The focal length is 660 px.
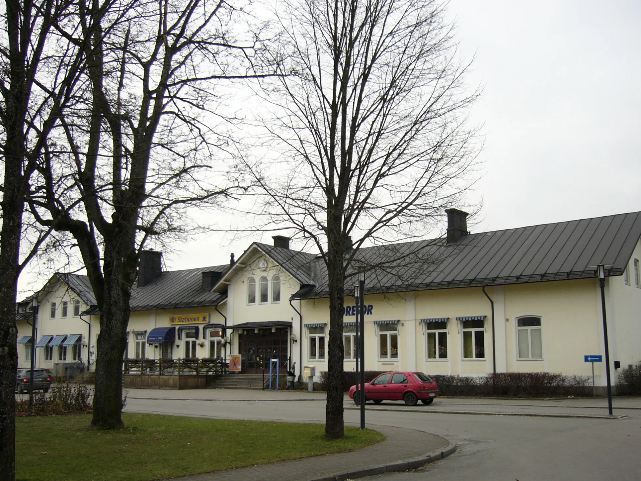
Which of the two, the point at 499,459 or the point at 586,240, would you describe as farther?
the point at 586,240

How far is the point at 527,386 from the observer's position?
2691 cm

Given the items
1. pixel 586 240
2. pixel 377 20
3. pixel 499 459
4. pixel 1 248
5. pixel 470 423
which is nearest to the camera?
pixel 1 248

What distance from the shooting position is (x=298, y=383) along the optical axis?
35.7 meters

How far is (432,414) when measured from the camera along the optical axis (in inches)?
814

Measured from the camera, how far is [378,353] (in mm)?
34155

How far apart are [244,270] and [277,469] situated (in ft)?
75.7

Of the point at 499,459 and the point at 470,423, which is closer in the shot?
the point at 499,459

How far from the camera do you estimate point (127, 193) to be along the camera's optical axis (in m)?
12.5

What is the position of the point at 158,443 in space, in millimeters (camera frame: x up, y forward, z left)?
(-3776, 12228, 3019)

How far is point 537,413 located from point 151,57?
14.4m

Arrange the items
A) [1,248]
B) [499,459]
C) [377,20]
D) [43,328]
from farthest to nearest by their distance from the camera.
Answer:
[43,328], [377,20], [499,459], [1,248]

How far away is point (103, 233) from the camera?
14520mm

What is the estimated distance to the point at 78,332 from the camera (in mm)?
50072

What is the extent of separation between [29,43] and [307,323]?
29.5m

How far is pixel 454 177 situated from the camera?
12.9 meters

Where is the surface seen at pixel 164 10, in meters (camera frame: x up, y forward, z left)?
(4.51, 12.97, 3.05)

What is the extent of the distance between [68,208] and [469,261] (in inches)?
1015

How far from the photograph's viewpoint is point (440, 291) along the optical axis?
105 feet

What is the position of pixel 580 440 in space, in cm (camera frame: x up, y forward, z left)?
(-405, 1330, -528)

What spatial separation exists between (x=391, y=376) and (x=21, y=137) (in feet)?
63.3

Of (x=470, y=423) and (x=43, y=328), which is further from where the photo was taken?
(x=43, y=328)

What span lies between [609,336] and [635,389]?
2297mm
